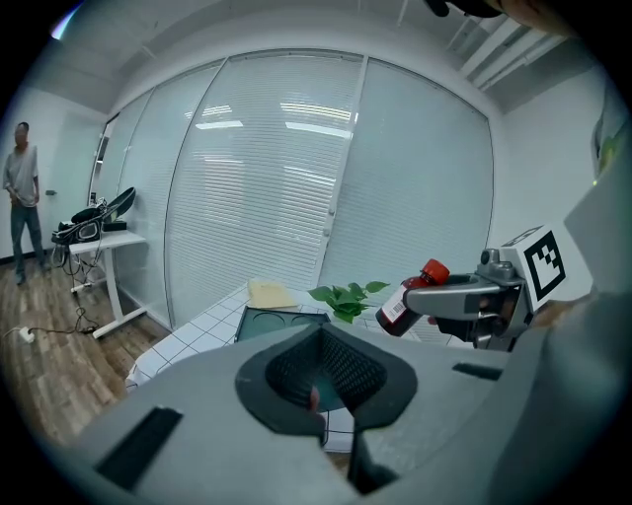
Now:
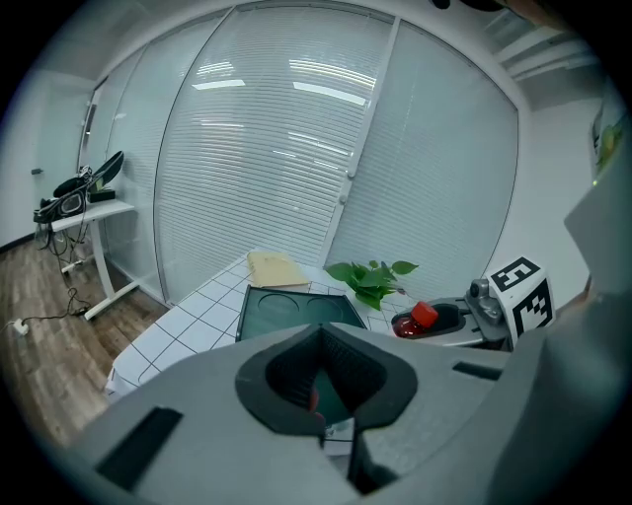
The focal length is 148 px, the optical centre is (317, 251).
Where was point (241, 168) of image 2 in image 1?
[241, 201]
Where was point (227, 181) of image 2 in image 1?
[229, 214]
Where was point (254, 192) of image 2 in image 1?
[252, 225]
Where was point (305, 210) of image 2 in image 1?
[297, 239]
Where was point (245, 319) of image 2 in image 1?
[241, 331]
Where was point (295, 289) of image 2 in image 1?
[286, 309]
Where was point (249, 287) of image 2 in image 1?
[246, 307]
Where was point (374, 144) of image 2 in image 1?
[353, 175]
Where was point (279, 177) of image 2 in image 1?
[275, 207]
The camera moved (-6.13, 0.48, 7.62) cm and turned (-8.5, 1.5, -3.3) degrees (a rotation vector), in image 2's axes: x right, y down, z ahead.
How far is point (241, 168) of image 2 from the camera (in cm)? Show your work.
Match in image 1: (241, 201)
Lens distortion: too large to triangulate
Estimated depth ≈ 59.0 cm
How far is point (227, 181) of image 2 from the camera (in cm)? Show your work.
Match in image 1: (229, 214)
Lens distortion: too large to triangulate
Estimated depth ≈ 61.1 cm
